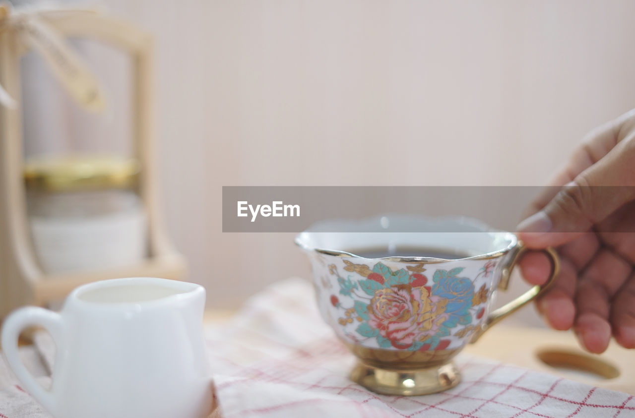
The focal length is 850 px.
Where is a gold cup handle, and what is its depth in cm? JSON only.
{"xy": [524, 295], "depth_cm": 39.4}
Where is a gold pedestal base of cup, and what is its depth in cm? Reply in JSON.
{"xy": [406, 380], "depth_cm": 37.3}
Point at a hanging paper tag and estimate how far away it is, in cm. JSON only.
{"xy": [62, 61], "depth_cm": 45.2}
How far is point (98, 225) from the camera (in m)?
0.463
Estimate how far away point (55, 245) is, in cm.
46.0
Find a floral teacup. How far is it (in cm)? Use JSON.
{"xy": [412, 292], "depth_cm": 35.0}
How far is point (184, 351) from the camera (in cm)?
32.6
